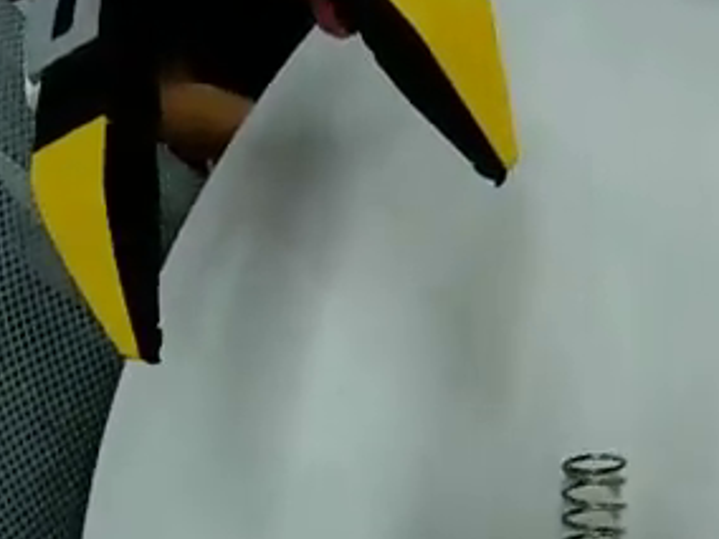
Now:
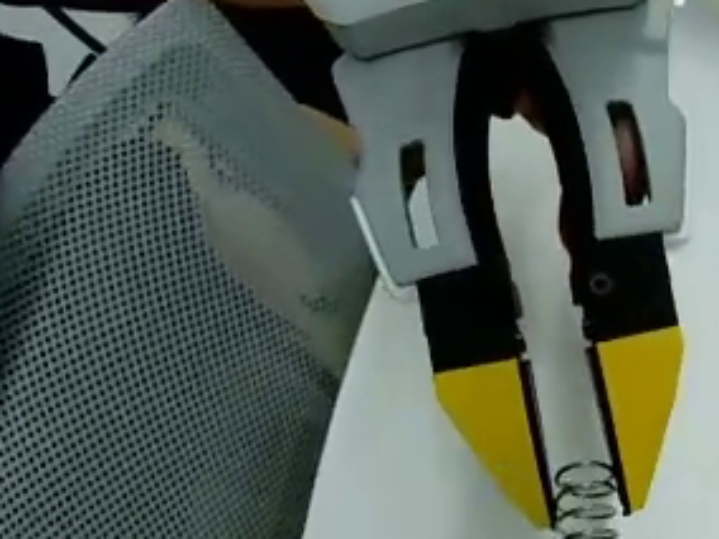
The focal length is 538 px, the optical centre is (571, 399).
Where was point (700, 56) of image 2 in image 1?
out of view
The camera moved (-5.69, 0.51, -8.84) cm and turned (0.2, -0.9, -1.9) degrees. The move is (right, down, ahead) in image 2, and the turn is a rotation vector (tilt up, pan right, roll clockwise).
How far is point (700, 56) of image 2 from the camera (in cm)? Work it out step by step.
Match in image 1: out of view, so can't triangulate
Estimated depth ≈ 33.1 cm
